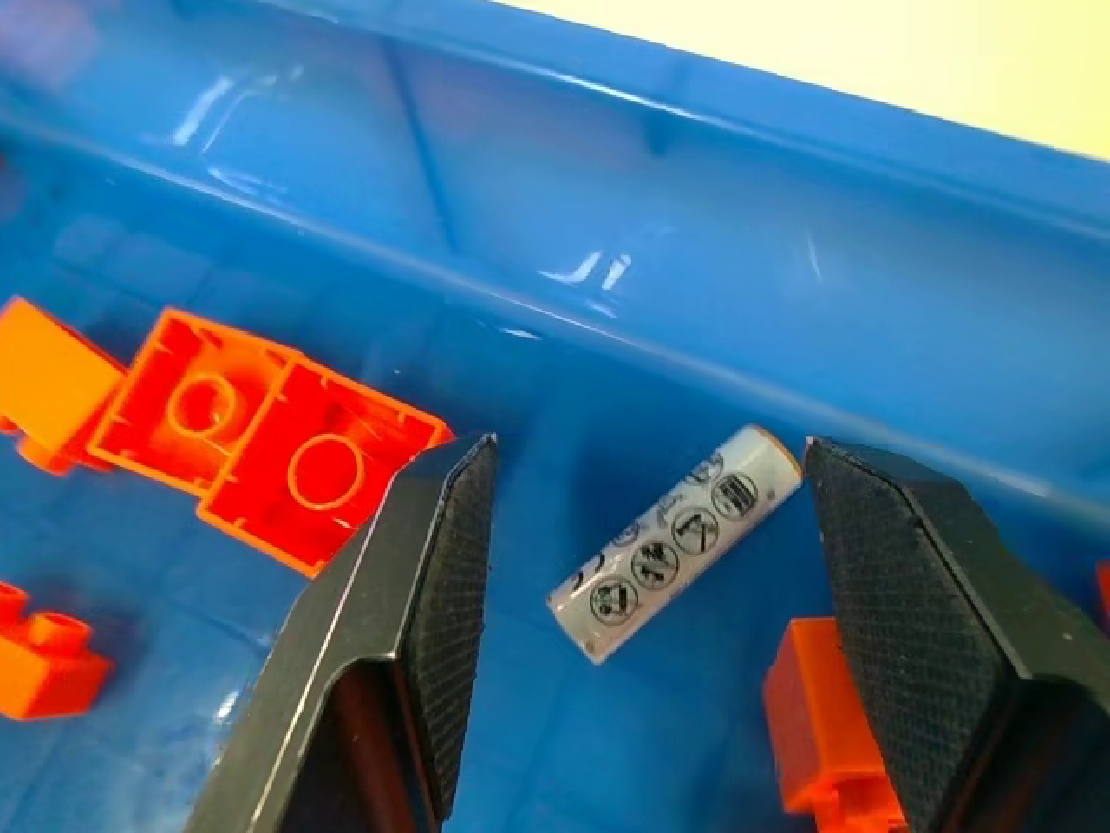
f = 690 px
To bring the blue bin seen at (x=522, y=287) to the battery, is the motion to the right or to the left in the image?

right

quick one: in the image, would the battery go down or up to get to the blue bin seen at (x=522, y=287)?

up

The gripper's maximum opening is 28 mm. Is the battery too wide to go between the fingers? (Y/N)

N

